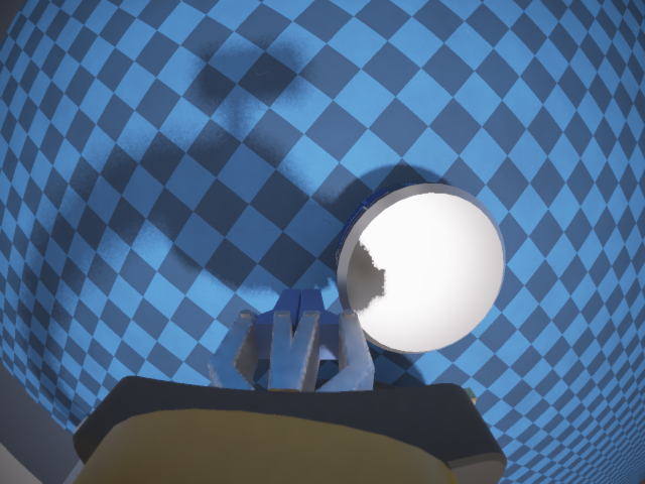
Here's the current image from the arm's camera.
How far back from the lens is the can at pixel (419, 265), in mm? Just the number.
128
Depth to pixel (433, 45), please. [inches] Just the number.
5.4
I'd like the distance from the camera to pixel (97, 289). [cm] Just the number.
17.2
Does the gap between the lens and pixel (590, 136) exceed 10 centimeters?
Yep.
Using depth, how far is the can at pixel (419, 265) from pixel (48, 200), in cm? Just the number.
24.8
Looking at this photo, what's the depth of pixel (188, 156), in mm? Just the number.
152
